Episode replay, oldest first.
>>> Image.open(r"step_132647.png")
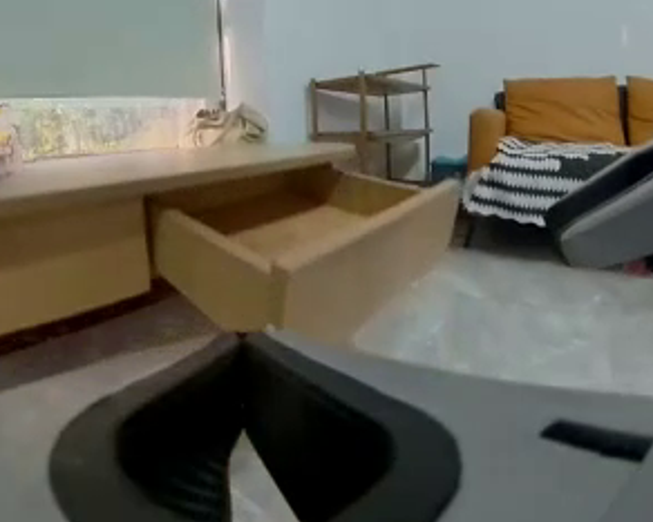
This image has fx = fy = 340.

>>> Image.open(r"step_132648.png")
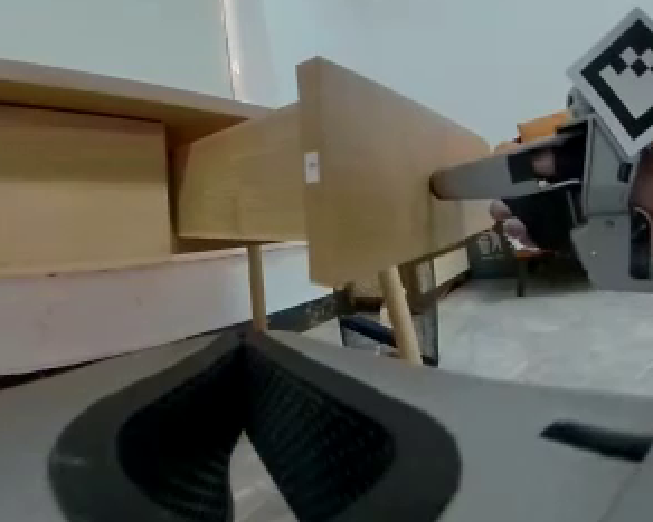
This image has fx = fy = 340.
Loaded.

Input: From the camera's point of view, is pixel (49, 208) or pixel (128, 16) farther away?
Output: Pixel (128, 16) lies farther out.
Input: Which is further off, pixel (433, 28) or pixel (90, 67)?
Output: Pixel (433, 28) is more distant.
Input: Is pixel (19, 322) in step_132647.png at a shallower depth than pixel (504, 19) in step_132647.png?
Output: yes
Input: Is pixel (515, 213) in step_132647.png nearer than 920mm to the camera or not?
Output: no
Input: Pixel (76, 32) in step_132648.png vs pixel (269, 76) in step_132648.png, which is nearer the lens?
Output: That's pixel (76, 32) in step_132648.png.
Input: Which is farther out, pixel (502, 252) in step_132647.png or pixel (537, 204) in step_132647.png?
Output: It would be pixel (502, 252) in step_132647.png.
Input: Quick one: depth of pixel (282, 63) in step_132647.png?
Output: About 1147mm.
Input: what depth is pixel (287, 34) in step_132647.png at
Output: That's 1129mm.
